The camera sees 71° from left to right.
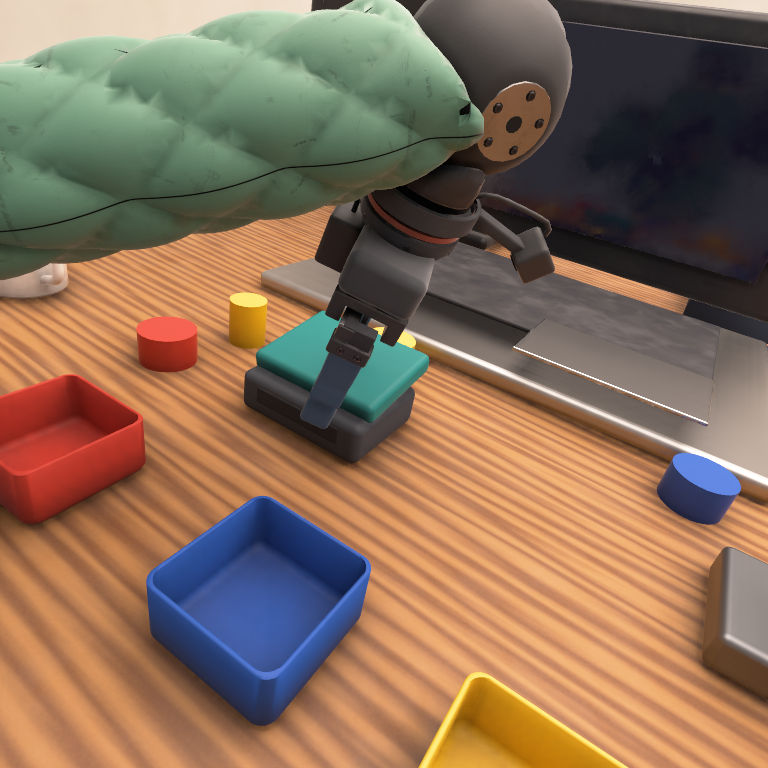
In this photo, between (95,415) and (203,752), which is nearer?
(203,752)

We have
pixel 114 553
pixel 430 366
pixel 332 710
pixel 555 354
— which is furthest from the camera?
pixel 430 366

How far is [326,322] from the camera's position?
0.523m

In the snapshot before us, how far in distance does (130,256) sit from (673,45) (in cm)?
83.5

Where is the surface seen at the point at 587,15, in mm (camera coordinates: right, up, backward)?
(309, 560, -808)

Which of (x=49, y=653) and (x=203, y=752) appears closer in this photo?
(x=203, y=752)

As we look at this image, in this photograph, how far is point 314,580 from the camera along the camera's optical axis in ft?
1.108

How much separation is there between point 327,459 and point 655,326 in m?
0.524

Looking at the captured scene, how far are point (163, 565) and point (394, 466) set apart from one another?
0.712 ft

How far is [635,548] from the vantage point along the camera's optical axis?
0.420 meters

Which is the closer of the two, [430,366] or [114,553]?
[114,553]

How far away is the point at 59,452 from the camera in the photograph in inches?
15.71

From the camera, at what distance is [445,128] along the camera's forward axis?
9.46 inches

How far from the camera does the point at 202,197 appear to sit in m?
0.227

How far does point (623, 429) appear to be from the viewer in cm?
54.4

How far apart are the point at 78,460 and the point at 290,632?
17.7cm

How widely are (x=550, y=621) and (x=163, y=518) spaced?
0.879 ft

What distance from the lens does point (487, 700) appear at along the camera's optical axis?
26.3 cm

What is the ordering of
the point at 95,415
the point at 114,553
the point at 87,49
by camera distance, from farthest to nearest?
the point at 95,415 > the point at 114,553 > the point at 87,49

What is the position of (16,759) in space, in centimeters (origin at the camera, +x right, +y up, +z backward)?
(-16.3, -16.6, -23.6)

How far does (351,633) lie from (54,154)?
0.282 meters

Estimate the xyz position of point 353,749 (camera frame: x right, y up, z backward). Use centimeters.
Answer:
(-1.5, -18.0, -26.2)

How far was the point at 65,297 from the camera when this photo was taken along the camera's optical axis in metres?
0.622
